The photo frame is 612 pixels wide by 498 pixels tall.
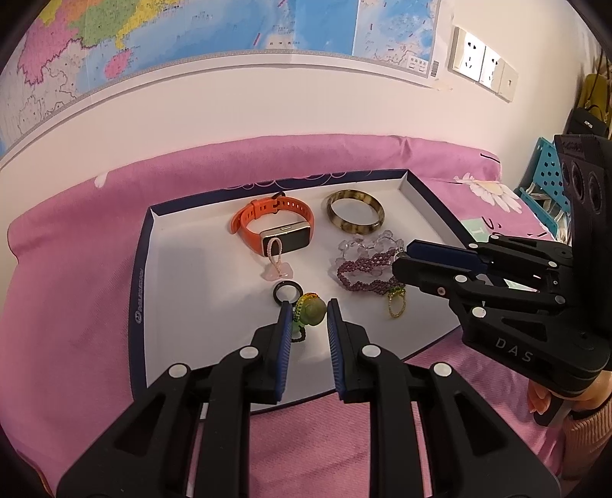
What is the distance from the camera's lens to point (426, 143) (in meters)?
0.334

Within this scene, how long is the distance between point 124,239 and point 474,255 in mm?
314

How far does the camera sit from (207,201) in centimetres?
20.8

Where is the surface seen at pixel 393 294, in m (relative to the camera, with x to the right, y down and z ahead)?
(0.068, 0.038, 0.178)

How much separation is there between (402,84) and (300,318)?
33.5cm

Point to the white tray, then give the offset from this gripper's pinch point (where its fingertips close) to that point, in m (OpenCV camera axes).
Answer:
[184,291], offset (-0.097, 0.000, 0.034)

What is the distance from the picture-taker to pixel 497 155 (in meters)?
0.429

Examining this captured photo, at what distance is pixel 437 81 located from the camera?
0.261 m

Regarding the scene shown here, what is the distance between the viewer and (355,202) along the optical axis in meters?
0.256

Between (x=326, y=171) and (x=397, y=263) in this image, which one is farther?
(x=326, y=171)

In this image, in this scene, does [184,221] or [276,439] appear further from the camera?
[184,221]

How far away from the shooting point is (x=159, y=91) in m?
0.179

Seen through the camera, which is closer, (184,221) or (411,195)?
(184,221)

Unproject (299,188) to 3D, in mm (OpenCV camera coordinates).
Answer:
(-9, -60, 235)

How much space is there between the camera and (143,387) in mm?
95

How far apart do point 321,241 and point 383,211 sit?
7.8cm

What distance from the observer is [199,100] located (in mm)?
207

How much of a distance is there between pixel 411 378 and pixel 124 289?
0.719ft

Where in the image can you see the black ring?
(286,292)

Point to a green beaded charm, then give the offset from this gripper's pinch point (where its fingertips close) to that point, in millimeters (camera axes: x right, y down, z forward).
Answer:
(313,312), offset (3, 0, -10)
